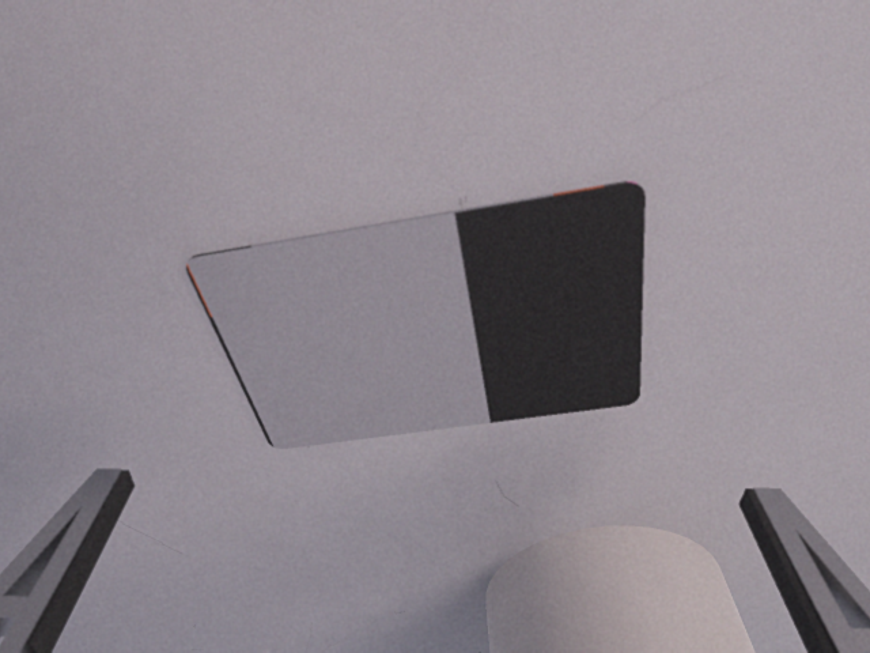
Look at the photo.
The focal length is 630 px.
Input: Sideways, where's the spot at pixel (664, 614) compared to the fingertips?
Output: Just about 5.6 centimetres to the right.
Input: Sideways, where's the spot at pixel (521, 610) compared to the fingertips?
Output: Just about 2.5 centimetres to the right.
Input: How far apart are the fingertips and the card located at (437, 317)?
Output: Close to 3.6 centimetres.
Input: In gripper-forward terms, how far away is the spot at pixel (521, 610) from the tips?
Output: Approx. 2.1 centimetres.
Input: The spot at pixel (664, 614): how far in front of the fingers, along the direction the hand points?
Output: 1.3 centimetres.
